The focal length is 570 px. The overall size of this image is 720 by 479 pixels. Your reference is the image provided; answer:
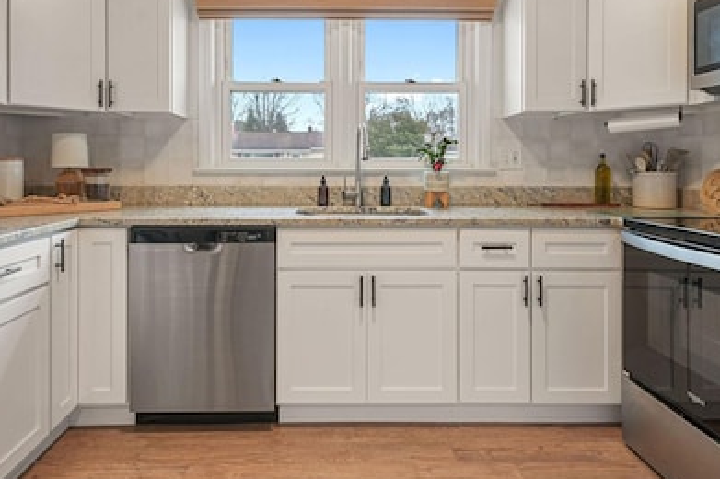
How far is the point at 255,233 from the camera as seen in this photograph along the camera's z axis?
2.44m

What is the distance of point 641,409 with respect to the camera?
233 centimetres

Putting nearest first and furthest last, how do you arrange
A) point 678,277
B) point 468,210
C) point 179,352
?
point 678,277 → point 179,352 → point 468,210

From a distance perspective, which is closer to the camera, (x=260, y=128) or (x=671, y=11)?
(x=671, y=11)

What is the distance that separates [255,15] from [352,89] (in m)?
0.66

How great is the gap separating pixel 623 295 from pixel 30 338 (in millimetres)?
2329

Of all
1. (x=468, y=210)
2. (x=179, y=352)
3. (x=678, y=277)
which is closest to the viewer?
(x=678, y=277)

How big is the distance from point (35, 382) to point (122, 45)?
155 centimetres

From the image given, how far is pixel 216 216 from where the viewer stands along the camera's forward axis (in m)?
2.47

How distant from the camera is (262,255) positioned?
7.98 feet

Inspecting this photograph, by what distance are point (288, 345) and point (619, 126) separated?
75.0 inches

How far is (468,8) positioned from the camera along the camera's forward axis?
2948mm

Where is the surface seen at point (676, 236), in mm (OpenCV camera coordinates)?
(1090, -17, 2029)

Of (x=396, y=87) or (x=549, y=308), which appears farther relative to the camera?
(x=396, y=87)

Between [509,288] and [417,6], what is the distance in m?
1.53

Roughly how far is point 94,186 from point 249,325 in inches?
42.9

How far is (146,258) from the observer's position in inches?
94.1

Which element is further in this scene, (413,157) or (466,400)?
(413,157)

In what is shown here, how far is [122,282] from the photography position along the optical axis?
2.40 m

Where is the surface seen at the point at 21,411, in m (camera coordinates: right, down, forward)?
(-1.19, 0.60, 1.99)

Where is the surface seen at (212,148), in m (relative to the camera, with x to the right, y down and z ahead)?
(-0.82, -0.51, 3.08)

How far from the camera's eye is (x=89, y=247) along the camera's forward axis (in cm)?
237

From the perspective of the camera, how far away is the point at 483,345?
8.41 feet
